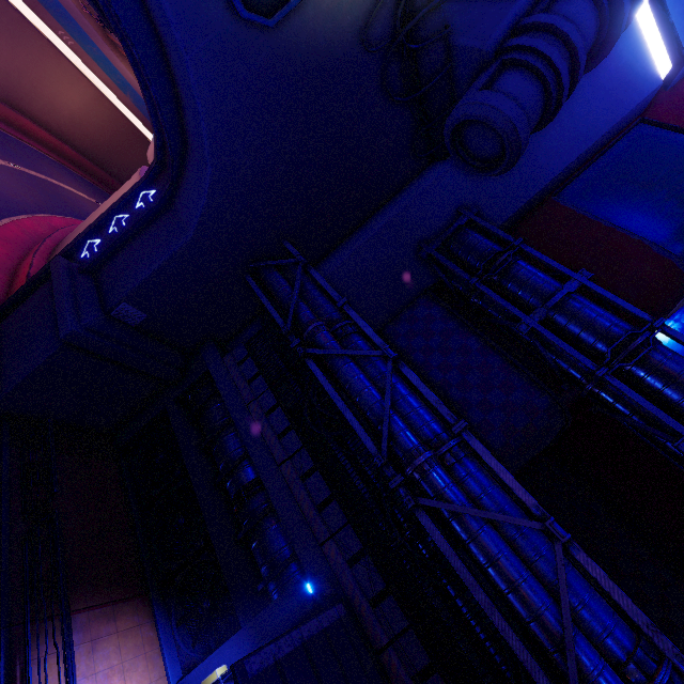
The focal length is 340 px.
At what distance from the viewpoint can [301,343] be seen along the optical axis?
35.2 ft

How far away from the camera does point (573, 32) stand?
9898mm

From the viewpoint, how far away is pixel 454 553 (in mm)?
6969

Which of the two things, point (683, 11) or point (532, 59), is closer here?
point (532, 59)

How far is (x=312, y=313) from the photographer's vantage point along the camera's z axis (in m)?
11.2

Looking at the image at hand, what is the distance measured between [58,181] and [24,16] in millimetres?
11031

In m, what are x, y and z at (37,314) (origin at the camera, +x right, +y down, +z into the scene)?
(-10.56, -0.95, 11.88)

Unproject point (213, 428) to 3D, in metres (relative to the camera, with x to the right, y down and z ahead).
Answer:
(-4.75, 3.17, 12.60)

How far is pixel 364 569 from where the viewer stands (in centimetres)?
869

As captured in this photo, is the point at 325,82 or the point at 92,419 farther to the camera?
the point at 92,419

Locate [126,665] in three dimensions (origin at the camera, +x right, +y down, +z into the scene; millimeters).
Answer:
(-5603, 8412, 8898)

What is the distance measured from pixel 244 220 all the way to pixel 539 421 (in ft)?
40.2

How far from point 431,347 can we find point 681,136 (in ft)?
46.1

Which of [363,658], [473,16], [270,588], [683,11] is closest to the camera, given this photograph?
[363,658]

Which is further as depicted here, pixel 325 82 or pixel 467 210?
pixel 467 210

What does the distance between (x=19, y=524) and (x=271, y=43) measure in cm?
1444

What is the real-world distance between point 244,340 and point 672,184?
18.7m

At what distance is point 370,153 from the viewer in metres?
12.7

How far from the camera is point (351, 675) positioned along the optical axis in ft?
21.6

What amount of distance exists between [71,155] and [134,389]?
37.5 meters

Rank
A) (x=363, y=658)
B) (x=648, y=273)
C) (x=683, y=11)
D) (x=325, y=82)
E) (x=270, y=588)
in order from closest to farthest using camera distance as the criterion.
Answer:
(x=363, y=658) < (x=270, y=588) < (x=325, y=82) < (x=648, y=273) < (x=683, y=11)

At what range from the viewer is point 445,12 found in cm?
1171

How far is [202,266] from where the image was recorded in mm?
11922
